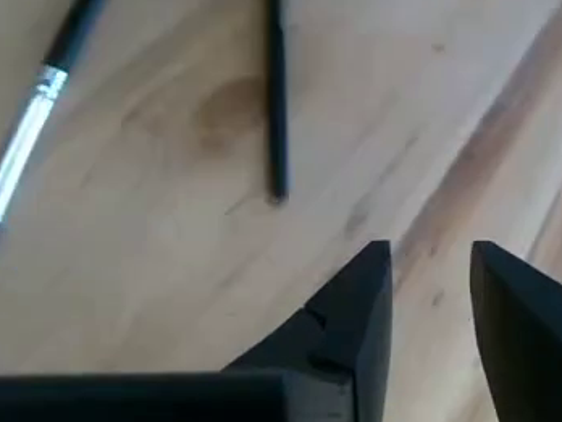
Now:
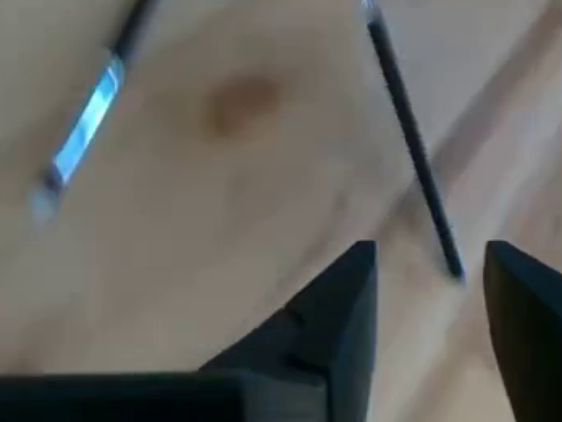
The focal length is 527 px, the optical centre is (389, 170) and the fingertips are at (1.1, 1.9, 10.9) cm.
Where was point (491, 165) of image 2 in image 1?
[529, 157]
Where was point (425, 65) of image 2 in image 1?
[455, 47]
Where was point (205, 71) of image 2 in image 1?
[193, 80]
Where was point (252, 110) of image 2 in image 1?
[250, 122]
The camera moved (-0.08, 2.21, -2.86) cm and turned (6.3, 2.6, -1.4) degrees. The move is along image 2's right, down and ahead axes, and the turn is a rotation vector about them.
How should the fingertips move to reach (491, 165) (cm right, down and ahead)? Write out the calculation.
In image 1: (529, 157)
Lens distortion: small
With the camera's turn undone = (529, 157) rotated by (-6.3, -2.6, 1.4) degrees = (504, 218)
Parallax in y = 218 - 165 = 53 px
Pixels from centre = 218 - 170 = 48 px
Depth = (focal length · move down - pixels from centre · move ahead) / parallax = (527 · 2.21 - 48 · (-2.86)) / 53 = (1164.67 - (-137.28)) / 53 = 1301.95 / 53 = 24.6 cm
Right of the camera = (x - centre x) · depth / focal length = (491 - 389) · 24.6 / 527 = 4.8 cm
Down from the camera = (y - centre y) · depth / focal length = (165 - 170) · 24.6 / 527 = -0.2 cm
From the fingertips = (right, down, depth) - fingertips = (4.8, -0.2, 24.6) - (1.1, 1.9, 10.9) = (3.7, -2.1, 13.7) cm
Is that point where the fingertips would close? no
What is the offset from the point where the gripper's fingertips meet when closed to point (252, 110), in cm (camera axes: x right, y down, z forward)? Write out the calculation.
In image 1: (250, 122)
Lens distortion: small
With the camera's turn undone = (250, 122) rotated by (-6.3, -2.6, 1.4) degrees = (225, 176)
Parallax in y = 176 - 110 = 66 px
Pixels from centre = 176 - 170 = 6 px
Depth = (focal length · move down - pixels from centre · move ahead) / parallax = (527 · 2.21 - 6 · (-2.86)) / 66 = (1164.67 - (-17.16)) / 66 = 1181.83 / 66 = 17.9 cm
Right of the camera = (x - centre x) · depth / focal length = (252 - 389) · 17.9 / 527 = -4.7 cm
Down from the camera = (y - centre y) · depth / focal length = (110 - 170) · 17.9 / 527 = -2.0 cm
From the fingertips = (right, down, depth) - fingertips = (-4.7, -2.0, 17.9) - (1.1, 1.9, 10.9) = (-5.8, -3.9, 7.0) cm
Is that point where the fingertips would close? no
